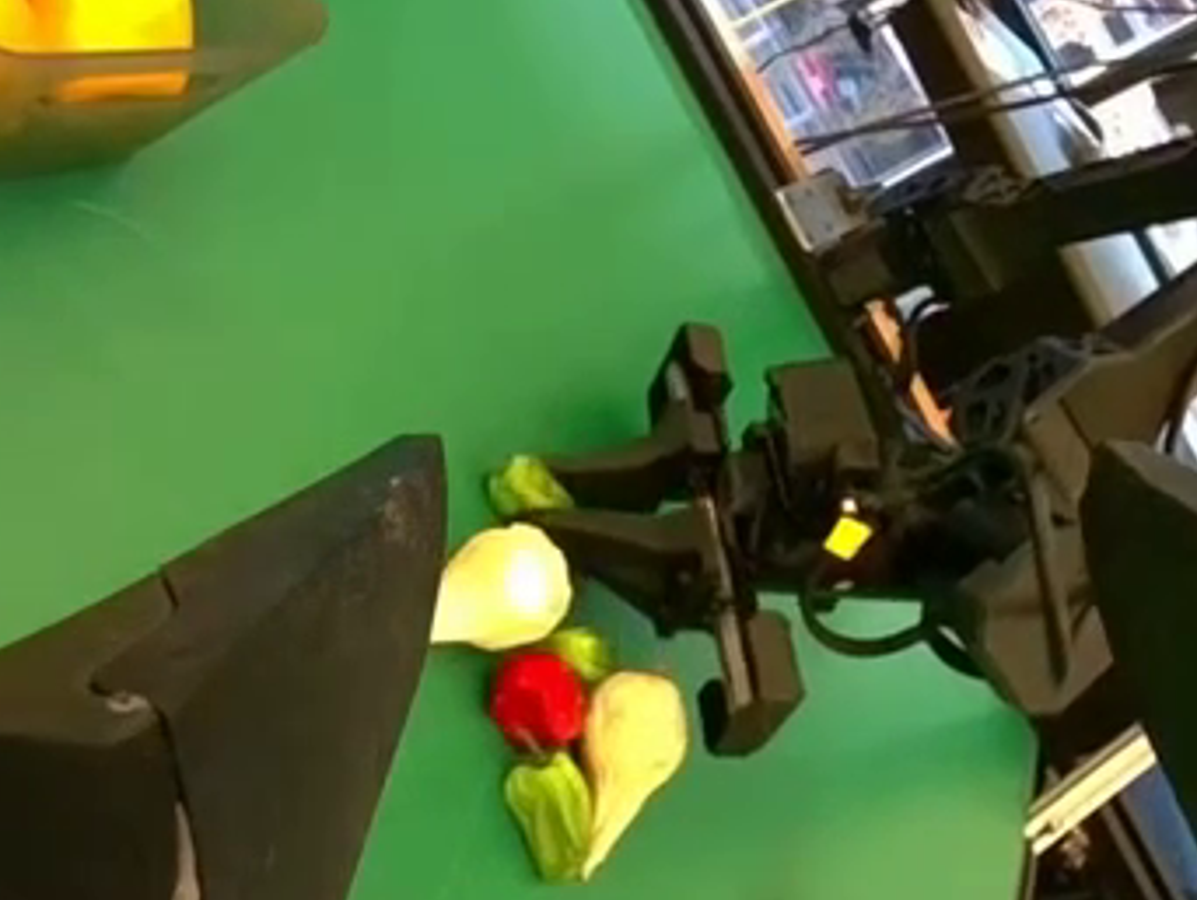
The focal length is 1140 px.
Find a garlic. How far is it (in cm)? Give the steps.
Pixel: (502, 586)
Opposite edges: (500, 530), (500, 649)
Apparent size = 649 - 530 = 119 px
Physical size ≈ 3.8 cm
Depth = focal length * physical size / apparent size = 1140 * 3.8 / 119 = 36.4 cm
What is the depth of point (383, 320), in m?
0.43
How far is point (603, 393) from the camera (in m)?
0.53
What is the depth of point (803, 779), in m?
0.53
